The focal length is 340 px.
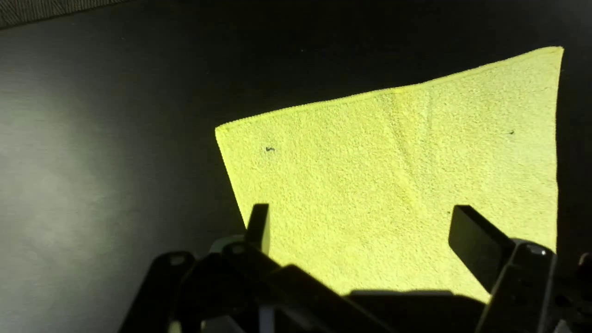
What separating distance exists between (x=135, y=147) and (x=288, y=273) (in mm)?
271

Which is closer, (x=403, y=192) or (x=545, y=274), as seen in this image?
(x=545, y=274)

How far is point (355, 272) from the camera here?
403 millimetres

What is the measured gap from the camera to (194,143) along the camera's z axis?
0.323 metres

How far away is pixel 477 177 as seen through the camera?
0.387 meters

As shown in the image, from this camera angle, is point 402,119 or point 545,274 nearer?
point 545,274

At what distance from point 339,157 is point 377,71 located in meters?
0.092

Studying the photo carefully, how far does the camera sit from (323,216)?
37.1 cm

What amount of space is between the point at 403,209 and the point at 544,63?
0.684 ft

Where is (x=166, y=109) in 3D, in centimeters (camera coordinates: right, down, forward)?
(-11.9, -5.4, 30.8)

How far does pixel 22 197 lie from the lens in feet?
1.029

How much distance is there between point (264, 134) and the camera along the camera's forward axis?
1.083ft

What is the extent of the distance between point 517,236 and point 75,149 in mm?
501

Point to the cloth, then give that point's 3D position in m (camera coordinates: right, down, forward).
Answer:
[360, 166], at (0.067, -0.002, 0.358)

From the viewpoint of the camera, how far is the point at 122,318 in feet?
1.230

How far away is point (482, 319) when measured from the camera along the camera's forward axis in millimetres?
75

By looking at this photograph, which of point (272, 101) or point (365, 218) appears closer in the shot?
point (272, 101)

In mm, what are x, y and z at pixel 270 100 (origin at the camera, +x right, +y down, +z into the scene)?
(-25, -64, 321)
